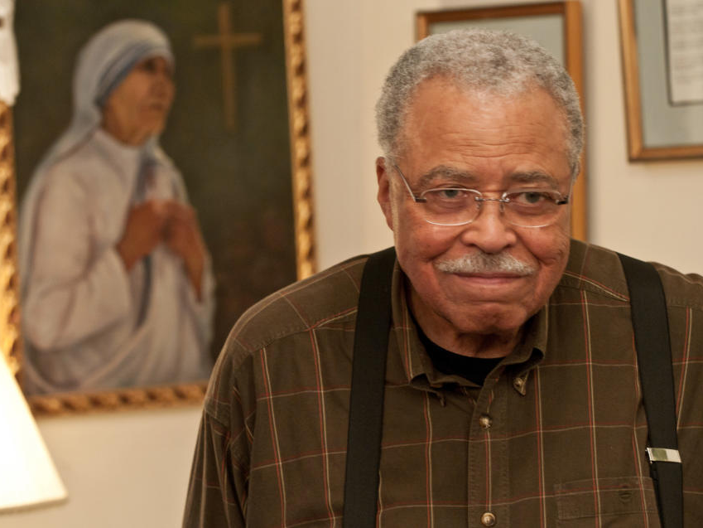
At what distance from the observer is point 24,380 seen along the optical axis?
14.4ft

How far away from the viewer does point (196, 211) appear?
14.7 ft

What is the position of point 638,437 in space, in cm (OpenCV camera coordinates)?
(40, 24, 263)

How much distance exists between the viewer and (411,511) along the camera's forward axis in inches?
101

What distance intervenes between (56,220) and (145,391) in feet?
1.49

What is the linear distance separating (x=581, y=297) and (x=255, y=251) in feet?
5.83

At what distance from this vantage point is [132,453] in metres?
4.49

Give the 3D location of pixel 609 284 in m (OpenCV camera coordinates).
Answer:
(0.39, 0.03, 2.85)

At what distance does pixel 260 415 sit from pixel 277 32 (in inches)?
75.0

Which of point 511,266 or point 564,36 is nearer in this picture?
point 511,266

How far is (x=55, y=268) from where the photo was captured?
4.39m

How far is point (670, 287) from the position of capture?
2.78 m

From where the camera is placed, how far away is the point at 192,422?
4546mm

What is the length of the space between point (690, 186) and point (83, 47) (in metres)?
1.43

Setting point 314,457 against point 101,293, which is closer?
point 314,457

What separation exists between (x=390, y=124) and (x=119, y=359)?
6.48ft

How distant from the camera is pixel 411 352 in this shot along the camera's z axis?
2679 millimetres

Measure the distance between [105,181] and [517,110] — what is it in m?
2.13

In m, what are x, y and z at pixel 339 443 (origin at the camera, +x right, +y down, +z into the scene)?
(-0.02, 0.25, 2.67)

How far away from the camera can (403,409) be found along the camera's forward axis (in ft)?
8.76

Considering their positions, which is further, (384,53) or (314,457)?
(384,53)
